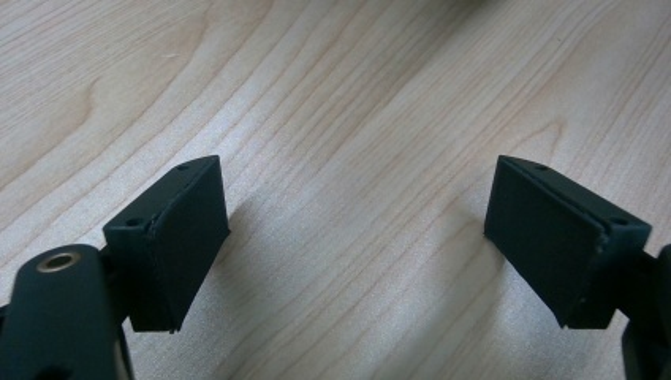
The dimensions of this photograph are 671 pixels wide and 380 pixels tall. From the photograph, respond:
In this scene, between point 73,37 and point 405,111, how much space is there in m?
0.130

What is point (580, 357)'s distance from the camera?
0.089 m

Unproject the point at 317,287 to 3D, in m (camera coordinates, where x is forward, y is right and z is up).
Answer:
(0.096, -0.005, -0.027)

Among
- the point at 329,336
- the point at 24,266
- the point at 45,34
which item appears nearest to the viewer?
the point at 24,266

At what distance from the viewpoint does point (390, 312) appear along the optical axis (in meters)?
0.093

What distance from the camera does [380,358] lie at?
0.291ft

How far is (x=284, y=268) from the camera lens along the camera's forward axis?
3.85 inches

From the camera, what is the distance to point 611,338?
0.088m

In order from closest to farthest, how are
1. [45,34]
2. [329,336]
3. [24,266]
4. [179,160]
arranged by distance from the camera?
[24,266] < [329,336] < [179,160] < [45,34]

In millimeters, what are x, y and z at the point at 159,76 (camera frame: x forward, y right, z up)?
(124, -64, 41)

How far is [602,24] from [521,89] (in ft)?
0.174

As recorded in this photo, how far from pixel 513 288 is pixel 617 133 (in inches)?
2.77

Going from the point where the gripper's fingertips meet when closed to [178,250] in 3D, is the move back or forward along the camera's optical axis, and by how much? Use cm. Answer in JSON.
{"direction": "back", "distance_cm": 3.7}

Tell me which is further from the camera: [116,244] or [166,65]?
[166,65]

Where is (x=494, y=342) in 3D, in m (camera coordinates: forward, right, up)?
(0.091, 0.042, -0.040)

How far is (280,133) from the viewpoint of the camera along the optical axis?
4.54 inches

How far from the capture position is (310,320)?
0.092 m

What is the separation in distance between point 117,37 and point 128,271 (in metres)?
0.110

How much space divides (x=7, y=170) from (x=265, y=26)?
0.100 meters

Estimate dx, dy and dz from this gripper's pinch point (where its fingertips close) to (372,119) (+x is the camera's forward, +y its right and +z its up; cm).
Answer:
(1.0, 0.8, 2.0)

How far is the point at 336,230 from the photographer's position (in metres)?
0.102

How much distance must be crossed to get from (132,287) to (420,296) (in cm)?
7.0

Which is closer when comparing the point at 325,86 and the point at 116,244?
the point at 116,244

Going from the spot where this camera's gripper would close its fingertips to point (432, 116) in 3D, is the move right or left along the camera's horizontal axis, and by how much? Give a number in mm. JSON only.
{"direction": "right", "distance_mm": 29}

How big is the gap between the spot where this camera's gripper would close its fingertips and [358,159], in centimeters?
0.7

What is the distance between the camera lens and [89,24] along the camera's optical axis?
0.440 feet
